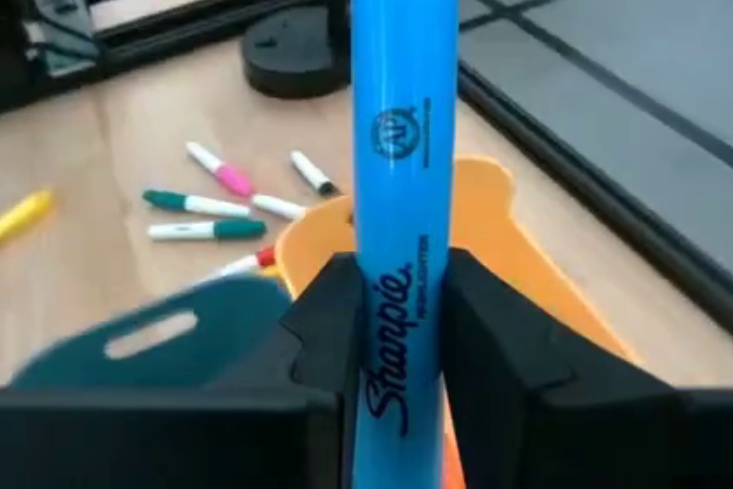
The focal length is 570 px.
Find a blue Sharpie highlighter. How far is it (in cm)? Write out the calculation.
Position in the image: (402, 175)
Opposite edges: (356, 233), (449, 233)
Size in pixels = 449 - 356 = 93 px
Actual size: about 1.5 cm
Distance = focal length * actual size / size in pixels = 570 * 1.5 / 93 = 9.2 cm
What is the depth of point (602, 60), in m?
2.14
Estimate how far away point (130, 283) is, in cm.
39.5
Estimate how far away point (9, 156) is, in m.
0.51
